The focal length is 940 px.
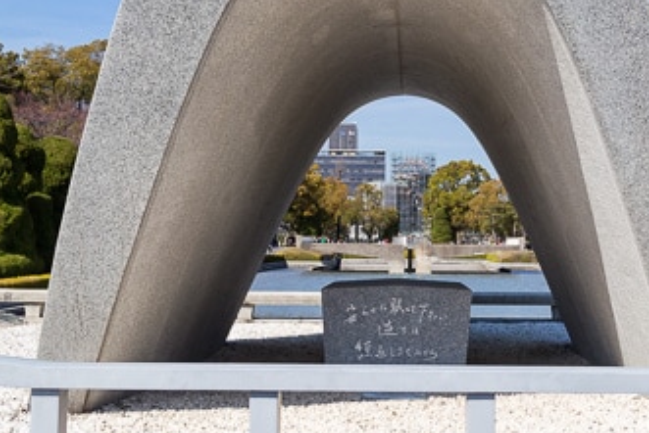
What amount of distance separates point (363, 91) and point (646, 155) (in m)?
6.30

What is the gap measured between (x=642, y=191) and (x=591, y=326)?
359cm

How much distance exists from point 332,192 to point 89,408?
59.7 metres

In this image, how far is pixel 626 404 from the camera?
748 cm

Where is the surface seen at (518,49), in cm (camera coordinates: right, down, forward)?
(139, -119, 658)

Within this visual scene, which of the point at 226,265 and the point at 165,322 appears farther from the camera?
the point at 226,265

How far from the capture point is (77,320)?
6.00 m

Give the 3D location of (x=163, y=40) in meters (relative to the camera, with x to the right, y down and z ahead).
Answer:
(-0.98, -1.08, 5.80)

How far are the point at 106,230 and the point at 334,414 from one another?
2433 millimetres

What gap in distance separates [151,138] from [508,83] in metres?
3.15

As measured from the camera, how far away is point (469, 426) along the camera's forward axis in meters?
3.29

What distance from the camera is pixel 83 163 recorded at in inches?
232

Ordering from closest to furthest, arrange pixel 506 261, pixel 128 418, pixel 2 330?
pixel 128 418, pixel 2 330, pixel 506 261

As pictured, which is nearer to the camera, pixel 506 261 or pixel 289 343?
pixel 289 343

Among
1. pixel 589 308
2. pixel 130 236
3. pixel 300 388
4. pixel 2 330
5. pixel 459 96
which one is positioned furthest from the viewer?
pixel 2 330

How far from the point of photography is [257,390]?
3.41 meters

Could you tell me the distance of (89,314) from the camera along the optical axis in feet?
19.6

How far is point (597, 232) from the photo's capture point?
6.38 metres

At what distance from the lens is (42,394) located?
11.6 feet

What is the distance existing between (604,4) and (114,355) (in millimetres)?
3820

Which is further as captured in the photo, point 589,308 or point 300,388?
point 589,308

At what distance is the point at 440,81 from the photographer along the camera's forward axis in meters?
10.7

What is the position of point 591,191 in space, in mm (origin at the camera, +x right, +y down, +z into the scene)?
(1760, -168, 6072)
